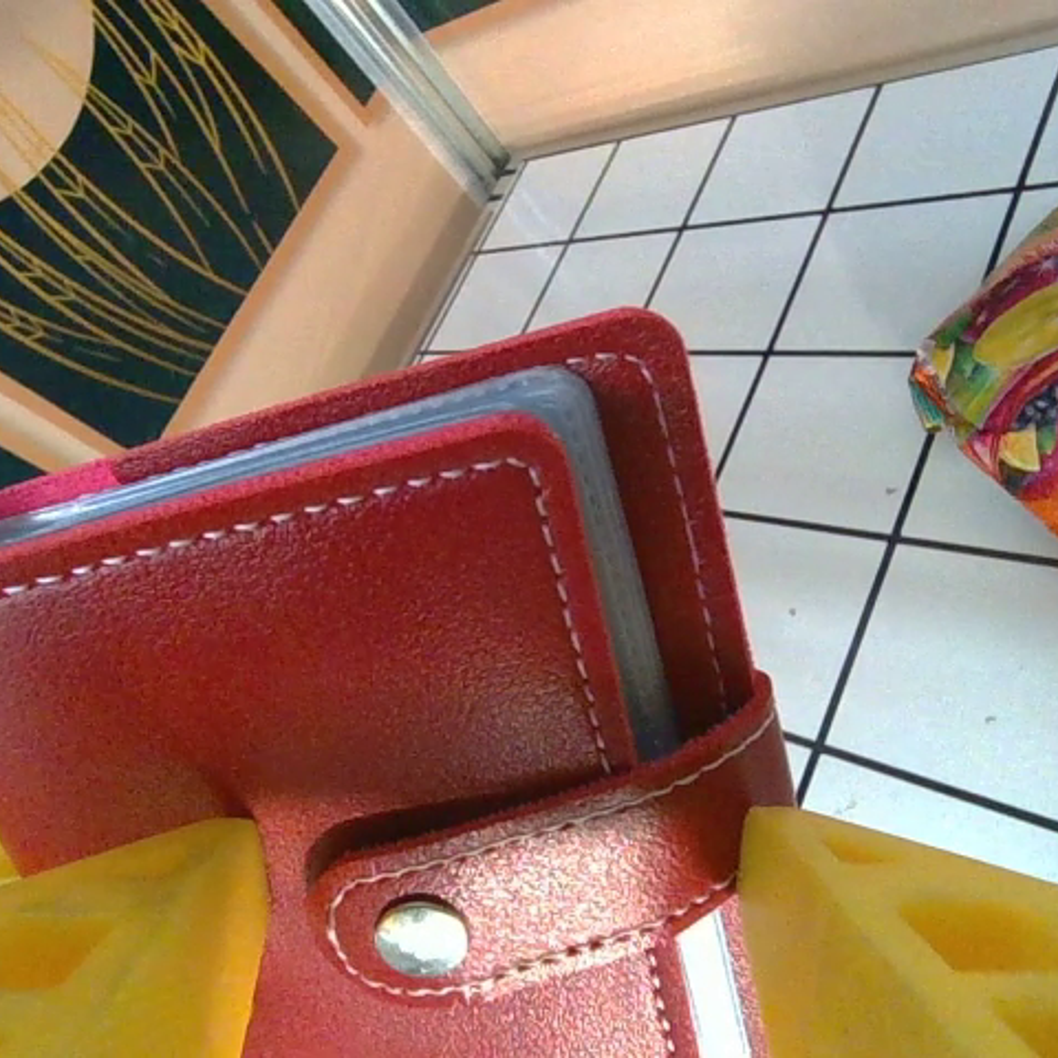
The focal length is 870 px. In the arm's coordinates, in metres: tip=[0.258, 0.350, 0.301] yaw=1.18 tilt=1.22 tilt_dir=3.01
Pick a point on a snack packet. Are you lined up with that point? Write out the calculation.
Snack packet: pixel (1054, 375)
Going straight down, the gripper lands at: (497, 859)
Error right in the picture ≈ 0.101 m
Error up in the picture ≈ 0.221 m
Picture right, in the arm's axes = (cos(yaw), sin(yaw)) = (cos(1.18), sin(1.18)) = (0.381, 0.925)
Picture up, in the arm's axes = (-sin(yaw), cos(yaw)) = (-0.925, 0.381)
Move = error right × picture right + error up × picture up = 0.101 × (0.381, 0.925) + 0.221 × (-0.925, 0.381) = (-0.166, 0.178) m
Target = tip + move = (0.258, 0.350) + (-0.166, 0.178) = (0.092, 0.528) m
Distance to move = √((-0.166)² + 0.178²) = 0.243 m
Lined up (within 0.02 m)? 0.243 ≥ 0.02, so no
